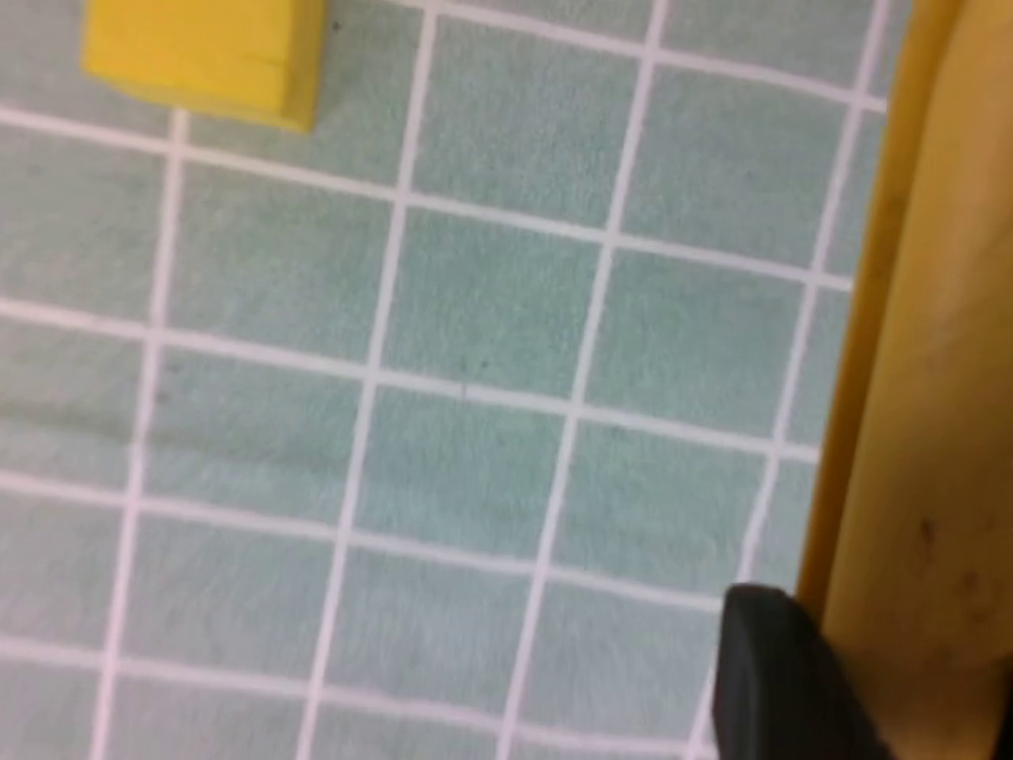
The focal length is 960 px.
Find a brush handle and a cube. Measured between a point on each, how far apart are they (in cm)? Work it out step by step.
Brush handle: pixel (933, 398), depth ≈ 10.4 cm
Cube: pixel (198, 57), depth ≈ 17.3 cm
Difference in the image plane ≈ 11.8 cm
Depth difference = 17.3 − 10.4 = 6.9 cm
Straight-line distance = √(difference in the image plane² + depth difference²) = √(11.8² + 6.9²) = 13.7 cm
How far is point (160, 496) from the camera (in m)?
0.221
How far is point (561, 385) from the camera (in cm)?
22.5
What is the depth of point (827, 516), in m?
0.121
